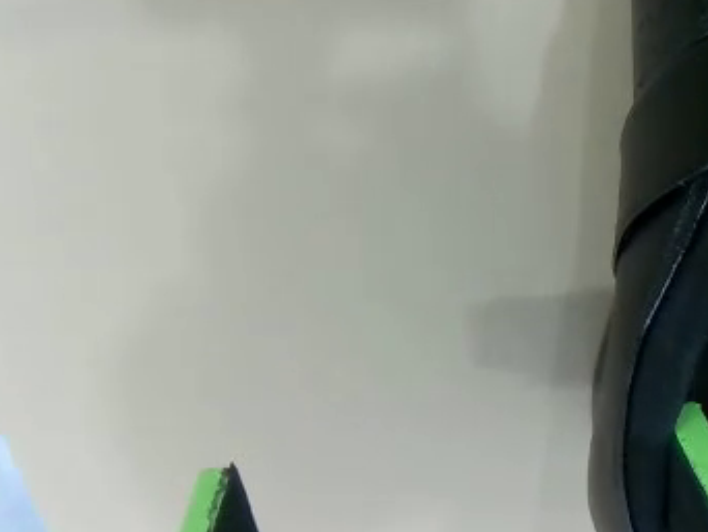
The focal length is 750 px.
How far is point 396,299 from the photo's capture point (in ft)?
0.690

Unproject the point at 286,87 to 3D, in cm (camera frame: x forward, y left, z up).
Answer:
(18.8, 1.8, 4.5)

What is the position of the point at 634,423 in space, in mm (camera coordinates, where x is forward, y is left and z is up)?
(122, -48, -28)

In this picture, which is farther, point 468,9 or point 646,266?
point 468,9

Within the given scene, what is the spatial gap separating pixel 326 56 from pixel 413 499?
5.61 inches

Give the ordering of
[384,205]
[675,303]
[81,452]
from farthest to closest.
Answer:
[81,452], [384,205], [675,303]

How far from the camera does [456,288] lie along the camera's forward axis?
0.683ft

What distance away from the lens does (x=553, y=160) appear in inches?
7.59

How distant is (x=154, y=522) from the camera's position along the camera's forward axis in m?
0.248

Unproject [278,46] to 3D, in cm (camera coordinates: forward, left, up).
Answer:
(18.4, 2.0, 5.5)

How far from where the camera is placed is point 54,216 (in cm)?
20.5

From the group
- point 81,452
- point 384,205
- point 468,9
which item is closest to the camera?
point 468,9

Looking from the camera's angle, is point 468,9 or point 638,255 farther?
point 468,9

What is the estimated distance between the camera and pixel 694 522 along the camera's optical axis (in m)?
0.113

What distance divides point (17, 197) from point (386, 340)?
0.376 ft

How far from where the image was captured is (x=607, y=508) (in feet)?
0.443

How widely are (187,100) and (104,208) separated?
40 mm

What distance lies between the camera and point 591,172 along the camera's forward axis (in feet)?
0.635

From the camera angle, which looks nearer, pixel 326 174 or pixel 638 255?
pixel 638 255

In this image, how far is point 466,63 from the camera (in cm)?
18.4

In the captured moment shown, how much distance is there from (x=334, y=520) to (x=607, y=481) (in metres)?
0.131

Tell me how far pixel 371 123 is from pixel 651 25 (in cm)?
8.1
